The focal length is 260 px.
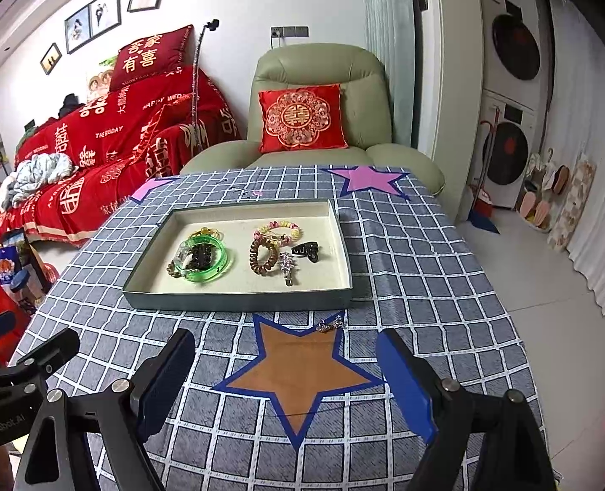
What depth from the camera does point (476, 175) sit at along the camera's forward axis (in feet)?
4.44

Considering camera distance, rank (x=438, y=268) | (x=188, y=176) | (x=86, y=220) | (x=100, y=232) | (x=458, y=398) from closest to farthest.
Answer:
1. (x=458, y=398)
2. (x=438, y=268)
3. (x=100, y=232)
4. (x=188, y=176)
5. (x=86, y=220)

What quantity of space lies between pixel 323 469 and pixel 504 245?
1.75 m

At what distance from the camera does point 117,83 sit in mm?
1266

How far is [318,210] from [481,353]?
0.34 m

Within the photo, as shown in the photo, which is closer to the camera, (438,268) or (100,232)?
(438,268)

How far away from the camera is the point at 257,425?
0.19 meters

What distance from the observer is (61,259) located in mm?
1210

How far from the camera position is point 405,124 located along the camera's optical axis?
1.24 meters

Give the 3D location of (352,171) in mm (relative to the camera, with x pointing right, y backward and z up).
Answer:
(128, -633, 187)

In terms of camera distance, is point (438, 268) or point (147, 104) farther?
point (147, 104)

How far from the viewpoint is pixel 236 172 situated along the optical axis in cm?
65.4

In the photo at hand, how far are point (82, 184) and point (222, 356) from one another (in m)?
1.54

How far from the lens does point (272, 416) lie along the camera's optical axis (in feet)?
0.64

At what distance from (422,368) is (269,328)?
0.22 metres

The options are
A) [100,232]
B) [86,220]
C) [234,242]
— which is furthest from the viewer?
[86,220]

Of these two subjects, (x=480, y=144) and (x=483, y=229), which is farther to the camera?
(x=483, y=229)

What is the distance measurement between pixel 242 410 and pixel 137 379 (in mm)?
170

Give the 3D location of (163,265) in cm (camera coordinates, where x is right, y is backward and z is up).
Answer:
(-21.3, -35.9, -2.8)

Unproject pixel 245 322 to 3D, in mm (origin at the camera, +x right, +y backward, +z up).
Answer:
(-65, -282, -87)

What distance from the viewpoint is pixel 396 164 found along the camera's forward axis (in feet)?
2.85

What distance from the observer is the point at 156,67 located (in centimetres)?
125.2

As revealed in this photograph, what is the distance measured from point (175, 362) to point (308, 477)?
0.17 metres
